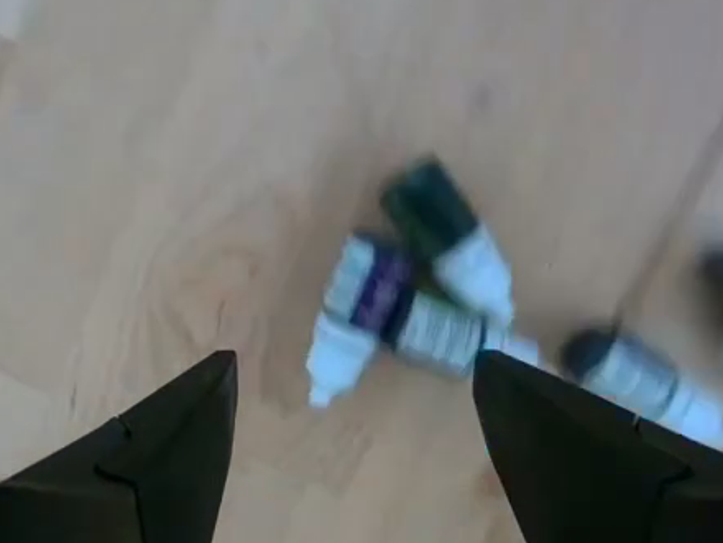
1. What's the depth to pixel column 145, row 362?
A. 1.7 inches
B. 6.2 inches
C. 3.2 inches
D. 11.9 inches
B.
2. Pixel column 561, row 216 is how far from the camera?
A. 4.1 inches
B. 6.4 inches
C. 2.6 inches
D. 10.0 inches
B.
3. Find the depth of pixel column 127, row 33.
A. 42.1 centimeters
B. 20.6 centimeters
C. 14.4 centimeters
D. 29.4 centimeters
C.
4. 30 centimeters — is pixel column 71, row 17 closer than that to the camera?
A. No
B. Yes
B.
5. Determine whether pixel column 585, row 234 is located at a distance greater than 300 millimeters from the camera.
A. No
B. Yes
A.
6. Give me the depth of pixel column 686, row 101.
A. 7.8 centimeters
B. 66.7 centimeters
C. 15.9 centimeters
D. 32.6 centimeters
C.
